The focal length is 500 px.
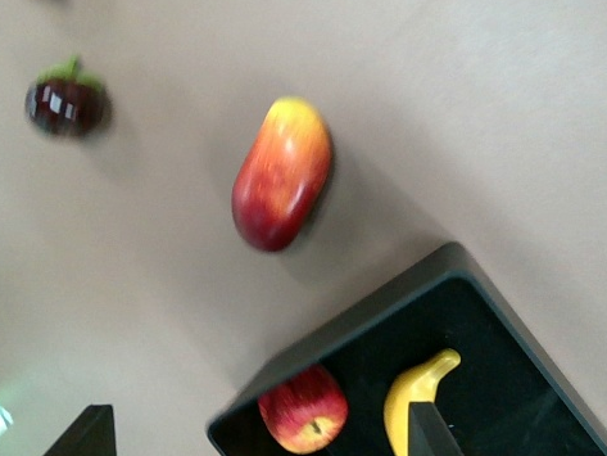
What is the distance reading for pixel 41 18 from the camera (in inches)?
17.43

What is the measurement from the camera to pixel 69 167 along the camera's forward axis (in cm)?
47.9

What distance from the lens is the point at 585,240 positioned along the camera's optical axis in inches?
14.57

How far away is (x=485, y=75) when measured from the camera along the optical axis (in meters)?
0.358

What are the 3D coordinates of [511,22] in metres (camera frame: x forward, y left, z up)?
(0.344, -0.144, 0.143)

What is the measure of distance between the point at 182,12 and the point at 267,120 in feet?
0.404

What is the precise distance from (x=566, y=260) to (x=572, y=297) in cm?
3.1

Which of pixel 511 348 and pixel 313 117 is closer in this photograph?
pixel 313 117

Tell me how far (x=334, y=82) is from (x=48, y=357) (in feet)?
1.451

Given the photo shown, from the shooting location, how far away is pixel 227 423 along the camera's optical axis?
0.407 m

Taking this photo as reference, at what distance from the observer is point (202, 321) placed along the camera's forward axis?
0.486 m

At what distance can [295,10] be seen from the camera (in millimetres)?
380

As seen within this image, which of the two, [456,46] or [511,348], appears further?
[511,348]

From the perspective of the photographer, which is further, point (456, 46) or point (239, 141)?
point (239, 141)

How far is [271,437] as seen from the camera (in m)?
0.437

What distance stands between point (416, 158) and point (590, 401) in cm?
24.2

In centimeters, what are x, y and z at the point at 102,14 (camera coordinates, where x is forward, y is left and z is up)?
(42.5, 17.5, 18.5)

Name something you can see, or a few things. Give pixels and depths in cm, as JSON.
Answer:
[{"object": "oblong red-and-yellow fruit", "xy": [284, 172], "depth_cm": 36.1}, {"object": "small dark purple fruit", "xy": [68, 107], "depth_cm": 41.0}, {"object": "apple", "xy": [302, 409], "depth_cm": 40.6}]
